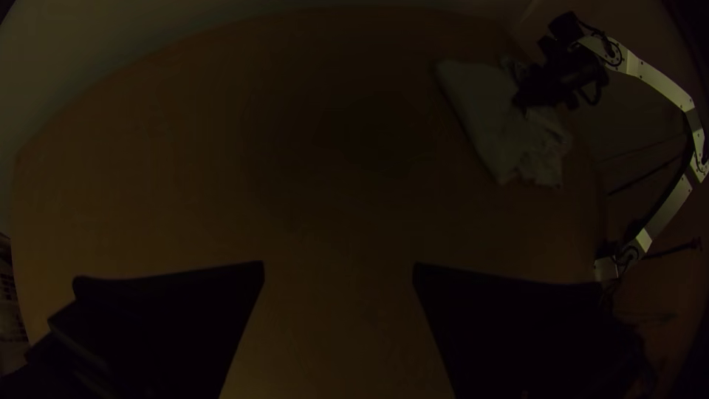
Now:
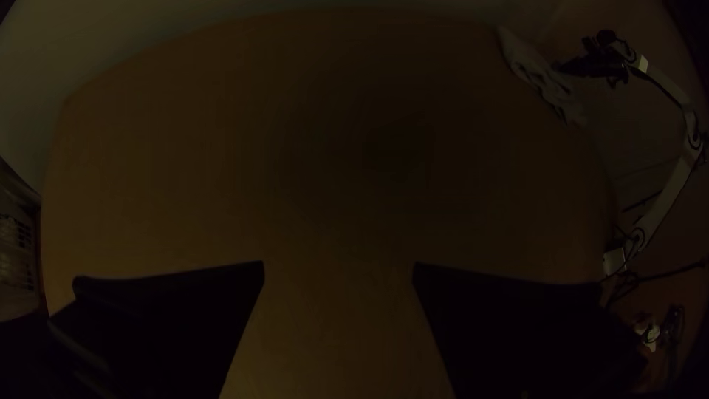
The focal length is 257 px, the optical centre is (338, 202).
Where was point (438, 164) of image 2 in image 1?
[412, 211]
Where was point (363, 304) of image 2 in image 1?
[336, 380]
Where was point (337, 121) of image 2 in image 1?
[288, 174]
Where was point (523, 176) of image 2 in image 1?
[509, 202]
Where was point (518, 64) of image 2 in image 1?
[498, 58]
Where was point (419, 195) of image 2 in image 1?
[391, 256]
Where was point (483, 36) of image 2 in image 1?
[458, 28]
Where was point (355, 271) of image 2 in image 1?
[323, 352]
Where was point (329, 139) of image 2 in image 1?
[279, 200]
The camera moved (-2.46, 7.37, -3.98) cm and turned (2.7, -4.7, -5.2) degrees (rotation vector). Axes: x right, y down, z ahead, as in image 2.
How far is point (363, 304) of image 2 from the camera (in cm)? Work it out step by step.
Match in image 1: (336, 380)
Lens distortion: too large to triangulate
Depth ≈ 21.7 cm
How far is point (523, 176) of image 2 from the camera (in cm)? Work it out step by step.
Match in image 1: (509, 202)
Lens distortion: too large to triangulate
Depth ≈ 30.9 cm
